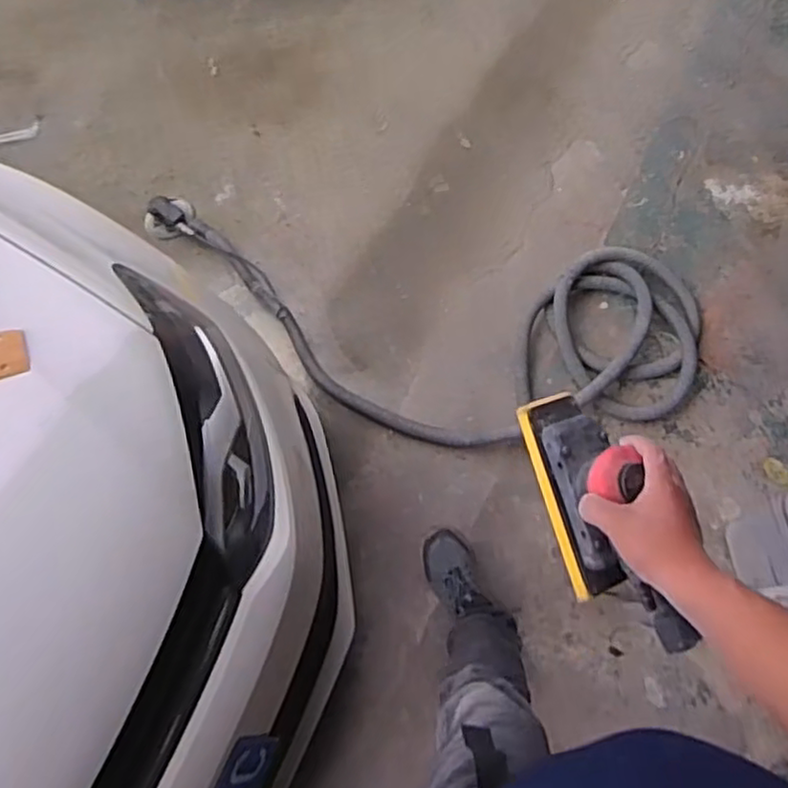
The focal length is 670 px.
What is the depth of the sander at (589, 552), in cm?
62.9
